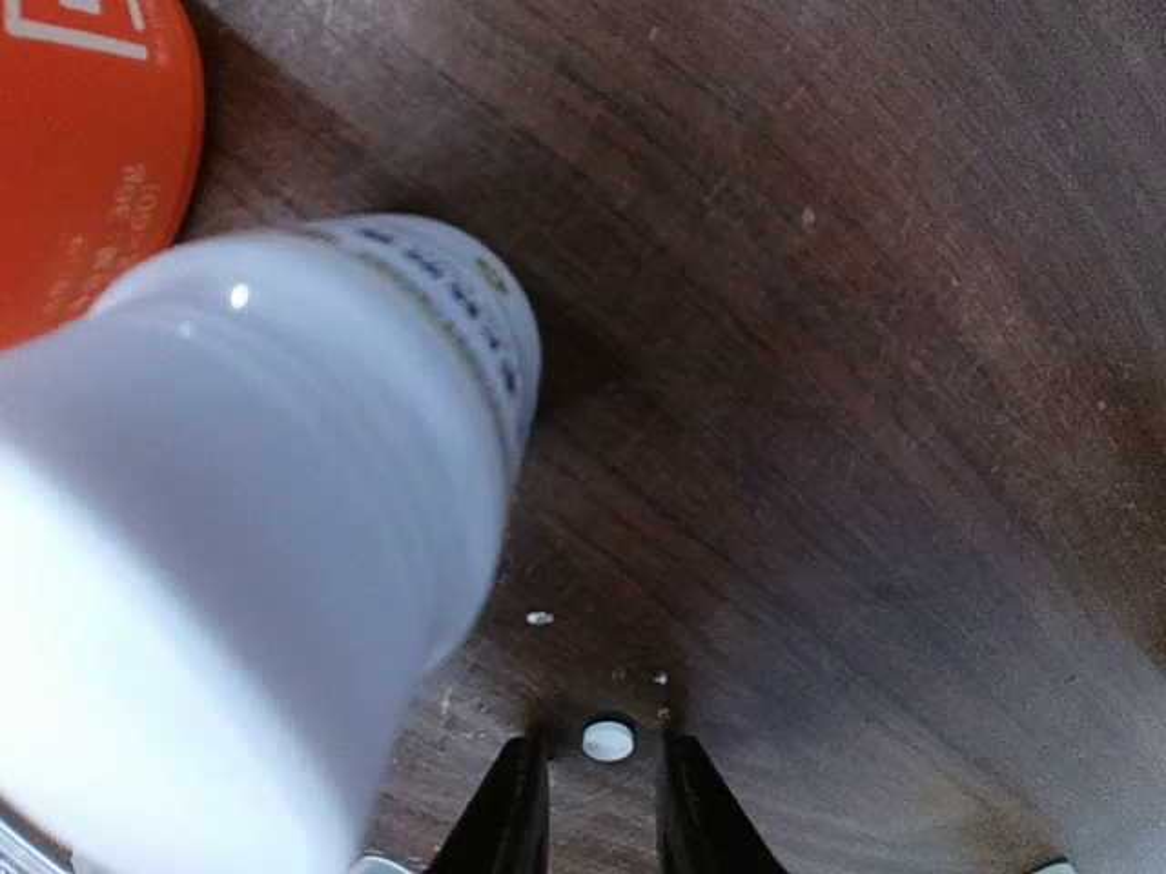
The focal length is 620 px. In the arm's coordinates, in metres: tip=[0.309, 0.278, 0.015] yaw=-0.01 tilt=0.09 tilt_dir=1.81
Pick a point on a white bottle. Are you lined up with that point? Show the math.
White bottle: pixel (188, 732)
Where the gripper would land: (602, 756)
Offset right in the picture ≈ -0.021 m
Offset up in the picture ≈ 0.058 m
Picture right, in the arm's axes = (cos(yaw), sin(yaw)) = (cos(-0.01), sin(-0.01)) = (1.000, -0.010)
Picture up, in the arm's axes = (-sin(yaw), cos(yaw)) = (0.010, 1.000)
Move = offset right × picture right + offset up × picture up = -0.021 × (1.000, -0.010) + 0.058 × (0.010, 1.000) = (-0.020, 0.058) m
New position = tip + move = (0.309, 0.278) + (-0.020, 0.058) = (0.289, 0.336) m
Length of the move = √((-0.020)² + 0.058²) = 0.061 m
Lined up (within 0.02 m)? 0.061 ≥ 0.02, so no
